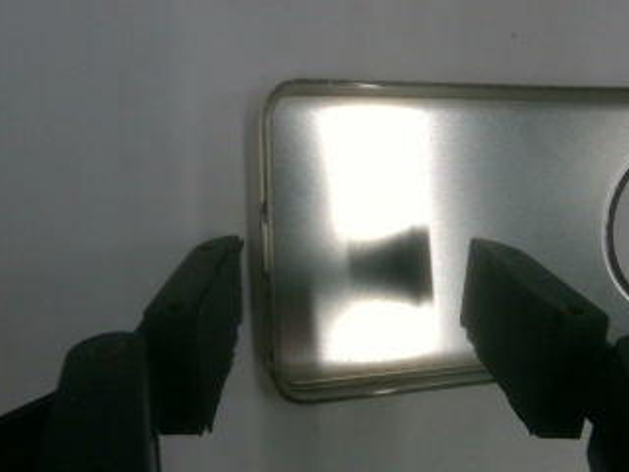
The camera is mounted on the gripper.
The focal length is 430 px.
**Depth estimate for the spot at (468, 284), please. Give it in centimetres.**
9.6 centimetres.

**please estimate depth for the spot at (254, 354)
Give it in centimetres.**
11.5 centimetres.

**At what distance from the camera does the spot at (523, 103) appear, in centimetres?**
12.2 centimetres.

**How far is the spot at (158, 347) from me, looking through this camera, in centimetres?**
6.5 centimetres.

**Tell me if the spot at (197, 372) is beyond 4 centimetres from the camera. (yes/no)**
Yes.

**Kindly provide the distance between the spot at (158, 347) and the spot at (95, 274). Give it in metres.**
0.051 metres.

